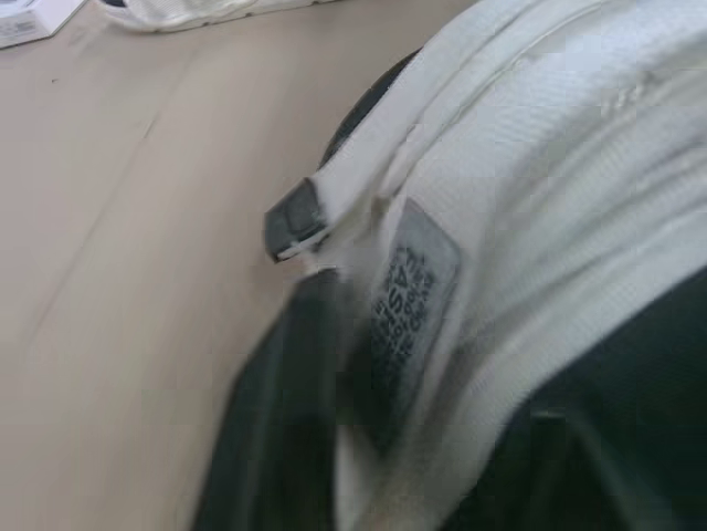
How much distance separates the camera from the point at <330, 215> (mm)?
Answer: The camera sees the point at <330, 215> at a depth of 99 millimetres.
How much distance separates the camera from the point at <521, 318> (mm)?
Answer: The camera sees the point at <521, 318> at a depth of 65 millimetres.
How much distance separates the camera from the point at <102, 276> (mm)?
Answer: The camera sees the point at <102, 276> at a depth of 185 millimetres.
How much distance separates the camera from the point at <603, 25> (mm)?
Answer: The camera sees the point at <603, 25> at a depth of 67 millimetres.
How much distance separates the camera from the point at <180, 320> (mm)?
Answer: The camera sees the point at <180, 320> at a depth of 156 millimetres.
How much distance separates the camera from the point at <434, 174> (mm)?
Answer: The camera sees the point at <434, 174> at a depth of 73 millimetres.
